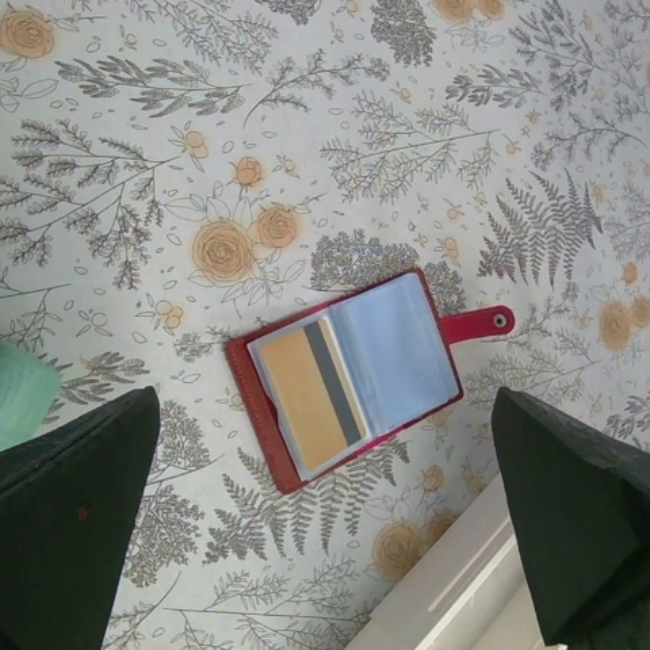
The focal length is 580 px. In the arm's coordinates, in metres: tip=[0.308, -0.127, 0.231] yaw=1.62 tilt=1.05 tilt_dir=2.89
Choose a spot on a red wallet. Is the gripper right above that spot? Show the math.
Red wallet: at (488, 321)
Going straight down, the gripper lands at: (161, 398)
Gap right in the picture ≈ 0.224 m
Gap up in the picture ≈ 0.056 m
Picture right, in the arm's axes = (cos(yaw), sin(yaw)) = (cos(1.62), sin(1.62)) = (-0.049, 0.999)
Picture up, in the arm's axes = (-sin(yaw), cos(yaw)) = (-0.999, -0.049)
Move = gap right * picture right + gap up * picture up = 0.224 * (-0.049, 0.999) + 0.056 * (-0.999, -0.049) = (-0.067, 0.221) m
Target = tip + move = (0.308, -0.127) + (-0.067, 0.221) = (0.241, 0.094) m
Length of the move = sqrt((-0.067)^2 + 0.221^2) = 0.231 m
Lined up (within 0.02 m)? 0.231 >= 0.02, so no
